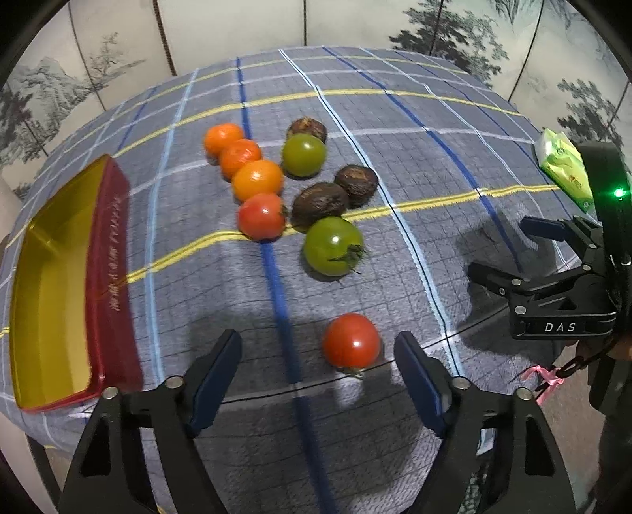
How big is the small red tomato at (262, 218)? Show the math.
True span ≈ 3.1 cm
Endpoints: (262, 193), (262, 240)
Span in pixels = 240 - 193 = 47 px
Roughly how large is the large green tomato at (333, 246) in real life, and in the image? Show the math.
True span ≈ 3.5 cm
Endpoints: (307, 233), (360, 260)
Span in pixels = sqrt((360 - 307)^2 + (260 - 233)^2) = 59 px
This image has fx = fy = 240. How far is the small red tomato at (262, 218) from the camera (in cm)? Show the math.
Depth = focal length * true span / span in pixels = 240 * 3.1 / 47 = 15.8 cm
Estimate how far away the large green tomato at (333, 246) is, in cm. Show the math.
Depth = focal length * true span / span in pixels = 240 * 3.5 / 59 = 14.2 cm
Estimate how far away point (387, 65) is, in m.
0.36
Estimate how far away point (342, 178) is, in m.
0.17
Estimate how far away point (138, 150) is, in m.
0.23
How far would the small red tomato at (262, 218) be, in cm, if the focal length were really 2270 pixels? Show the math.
Depth = focal length * true span / span in pixels = 2270 * 3.1 / 47 = 149.7 cm
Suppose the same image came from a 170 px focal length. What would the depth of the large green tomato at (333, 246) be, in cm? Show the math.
Depth = focal length * true span / span in pixels = 170 * 3.5 / 59 = 10.1 cm
